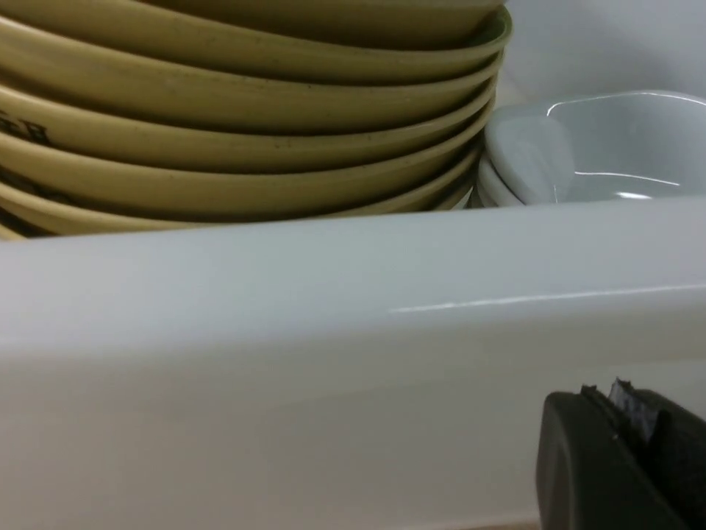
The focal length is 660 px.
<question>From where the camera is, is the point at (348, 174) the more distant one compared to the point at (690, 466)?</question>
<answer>yep</answer>
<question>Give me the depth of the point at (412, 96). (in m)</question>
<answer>0.205</answer>
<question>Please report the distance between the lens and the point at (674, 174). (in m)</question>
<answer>0.304</answer>
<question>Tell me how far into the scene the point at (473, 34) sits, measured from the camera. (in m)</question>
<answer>0.216</answer>
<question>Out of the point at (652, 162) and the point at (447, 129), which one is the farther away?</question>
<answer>point at (652, 162)</answer>
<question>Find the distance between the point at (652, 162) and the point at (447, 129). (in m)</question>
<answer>0.132</answer>
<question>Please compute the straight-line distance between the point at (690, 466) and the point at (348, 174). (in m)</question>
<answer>0.136</answer>
